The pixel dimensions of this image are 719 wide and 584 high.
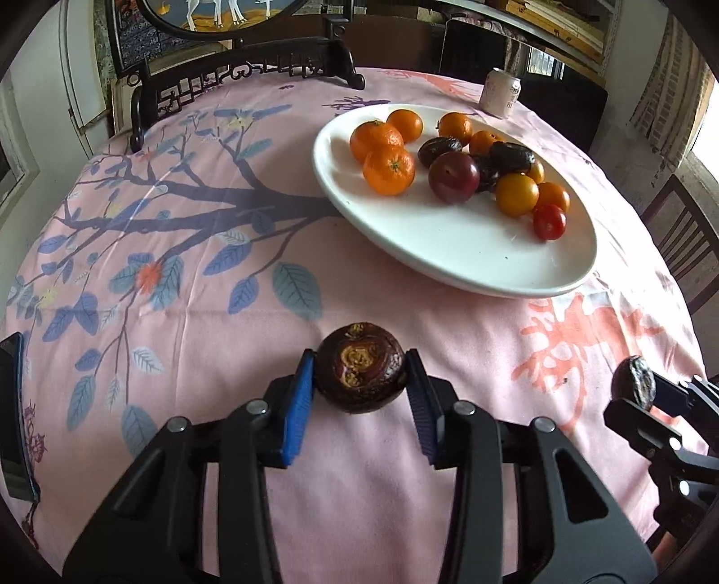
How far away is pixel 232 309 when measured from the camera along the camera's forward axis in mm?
146

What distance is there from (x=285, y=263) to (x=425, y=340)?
96 millimetres

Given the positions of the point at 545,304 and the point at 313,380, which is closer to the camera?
the point at 313,380

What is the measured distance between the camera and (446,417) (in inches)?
3.00

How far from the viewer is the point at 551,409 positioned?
0.124 metres

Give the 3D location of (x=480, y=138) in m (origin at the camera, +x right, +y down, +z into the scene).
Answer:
(0.120, -0.146, 0.228)

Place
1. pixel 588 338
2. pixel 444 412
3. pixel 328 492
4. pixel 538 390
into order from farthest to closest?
pixel 588 338, pixel 538 390, pixel 328 492, pixel 444 412

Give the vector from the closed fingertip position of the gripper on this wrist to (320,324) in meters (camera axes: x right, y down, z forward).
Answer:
(-0.021, -0.014, 0.017)

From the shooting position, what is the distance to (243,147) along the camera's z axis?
245mm

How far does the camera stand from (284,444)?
0.067m

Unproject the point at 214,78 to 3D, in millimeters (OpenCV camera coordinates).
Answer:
(-235, -334, 308)

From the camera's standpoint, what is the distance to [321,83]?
38.6 centimetres

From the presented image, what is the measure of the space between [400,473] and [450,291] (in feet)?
0.358

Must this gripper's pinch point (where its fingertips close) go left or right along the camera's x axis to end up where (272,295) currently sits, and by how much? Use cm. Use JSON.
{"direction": "left", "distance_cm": 5.0}

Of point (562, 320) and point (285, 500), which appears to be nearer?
point (285, 500)

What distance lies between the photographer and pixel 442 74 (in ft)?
2.737

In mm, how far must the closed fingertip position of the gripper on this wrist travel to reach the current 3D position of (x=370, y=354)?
22

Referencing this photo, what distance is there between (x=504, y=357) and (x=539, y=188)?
0.157 metres

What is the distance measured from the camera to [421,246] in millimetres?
174

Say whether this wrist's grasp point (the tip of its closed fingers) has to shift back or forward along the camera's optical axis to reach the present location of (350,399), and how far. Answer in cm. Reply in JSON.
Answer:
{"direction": "back", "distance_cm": 2.8}

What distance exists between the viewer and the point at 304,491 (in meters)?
0.098

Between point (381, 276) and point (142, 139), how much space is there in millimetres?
408

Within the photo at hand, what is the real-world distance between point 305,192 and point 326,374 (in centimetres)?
14.7

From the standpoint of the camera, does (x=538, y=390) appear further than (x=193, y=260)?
No

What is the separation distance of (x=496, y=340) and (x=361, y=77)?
450 millimetres

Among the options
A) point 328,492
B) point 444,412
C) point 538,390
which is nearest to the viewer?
point 444,412

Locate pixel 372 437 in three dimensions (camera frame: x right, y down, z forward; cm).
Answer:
(0.6, 7.2, 11.6)
